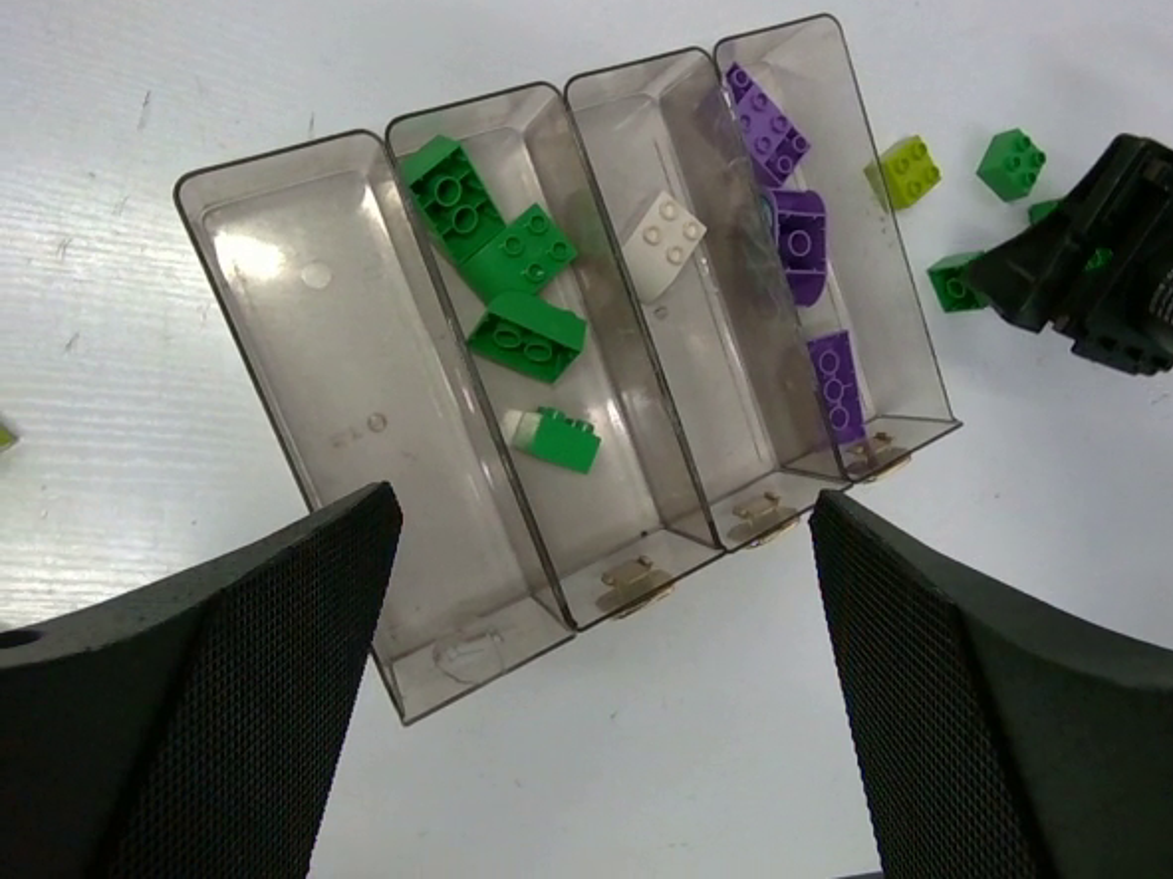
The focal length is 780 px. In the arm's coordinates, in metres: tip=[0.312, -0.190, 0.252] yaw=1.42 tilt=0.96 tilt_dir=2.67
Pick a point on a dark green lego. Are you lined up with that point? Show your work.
Dark green lego: at (526, 334)
Where the gripper would land, going straight down: (416, 449)
Offset right in the picture ≈ 0.046 m
Offset up in the picture ≈ 0.055 m
Picture right, in the arm's axes = (cos(yaw), sin(yaw)) = (cos(1.42), sin(1.42)) = (0.150, 0.989)
Picture up, in the arm's axes = (-sin(yaw), cos(yaw)) = (-0.989, 0.150)
Move = offset right × picture right + offset up × picture up = 0.046 × (0.150, 0.989) + 0.055 × (-0.989, 0.150) = (-0.047, 0.054) m
New position = tip + move = (0.312, -0.190) + (-0.047, 0.054) = (0.265, -0.136) m
Length of the move = √((-0.047)² + 0.054²) = 0.072 m
Lined up (within 0.02 m)? 0.072 ≥ 0.02, so no
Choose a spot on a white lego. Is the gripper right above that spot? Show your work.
White lego: at (659, 249)
Where the gripper would land, going straight down: (416, 449)
Offset right in the picture ≈ 0.115 m
Offset up in the picture ≈ 0.101 m
Picture right, in the arm's axes = (cos(yaw), sin(yaw)) = (cos(1.42), sin(1.42)) = (0.150, 0.989)
Picture up, in the arm's axes = (-sin(yaw), cos(yaw)) = (-0.989, 0.150)
Move = offset right × picture right + offset up × picture up = 0.115 × (0.150, 0.989) + 0.101 × (-0.989, 0.150) = (-0.083, 0.129) m
New position = tip + move = (0.312, -0.190) + (-0.083, 0.129) = (0.229, -0.061) m
Length of the move = √((-0.083)² + 0.129²) = 0.153 m
Lined up (within 0.02 m)? 0.153 ≥ 0.02, so no
